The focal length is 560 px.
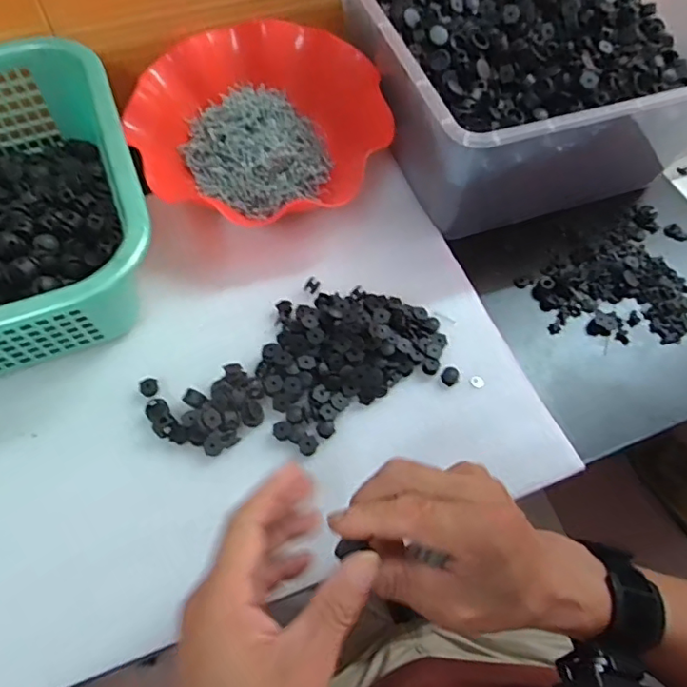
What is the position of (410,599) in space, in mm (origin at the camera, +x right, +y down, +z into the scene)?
(34, 131, 285)

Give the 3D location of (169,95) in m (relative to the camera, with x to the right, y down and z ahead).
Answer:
(-0.164, -0.234, 0.525)

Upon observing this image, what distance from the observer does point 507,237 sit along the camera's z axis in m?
0.521

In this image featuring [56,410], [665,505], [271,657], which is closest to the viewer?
[271,657]

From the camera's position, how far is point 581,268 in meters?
0.508

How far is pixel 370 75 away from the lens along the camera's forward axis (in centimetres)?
49.7

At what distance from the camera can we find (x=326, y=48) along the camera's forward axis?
0.519 metres

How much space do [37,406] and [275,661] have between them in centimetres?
28.5

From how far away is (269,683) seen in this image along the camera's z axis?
23.6cm

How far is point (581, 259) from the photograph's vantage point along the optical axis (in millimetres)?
521

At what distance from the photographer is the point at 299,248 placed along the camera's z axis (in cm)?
49.7

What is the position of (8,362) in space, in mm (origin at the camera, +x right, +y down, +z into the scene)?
(-246, 14, 408)

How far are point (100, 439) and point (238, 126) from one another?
304mm

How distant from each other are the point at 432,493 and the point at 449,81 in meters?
0.335

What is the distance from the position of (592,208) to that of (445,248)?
16.6 centimetres

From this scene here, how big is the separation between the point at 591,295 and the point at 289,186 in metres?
0.288

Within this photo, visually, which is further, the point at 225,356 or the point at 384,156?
the point at 384,156

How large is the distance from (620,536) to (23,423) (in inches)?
48.81

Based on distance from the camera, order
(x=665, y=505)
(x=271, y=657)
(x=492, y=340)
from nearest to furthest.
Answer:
(x=271, y=657) → (x=492, y=340) → (x=665, y=505)

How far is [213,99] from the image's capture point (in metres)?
0.545

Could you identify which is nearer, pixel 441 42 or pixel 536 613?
pixel 536 613

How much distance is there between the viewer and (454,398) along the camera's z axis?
43.6 cm

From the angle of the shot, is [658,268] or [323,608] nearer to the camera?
[323,608]
